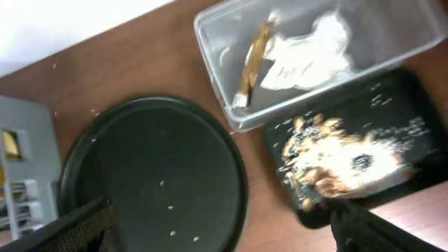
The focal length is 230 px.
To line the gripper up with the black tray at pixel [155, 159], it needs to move 13.0 centimetres to the left.
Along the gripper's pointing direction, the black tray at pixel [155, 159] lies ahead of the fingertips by 29.5 centimetres.
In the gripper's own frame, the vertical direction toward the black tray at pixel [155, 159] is down.
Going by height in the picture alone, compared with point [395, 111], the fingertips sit lower.
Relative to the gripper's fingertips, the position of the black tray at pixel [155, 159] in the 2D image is higher.
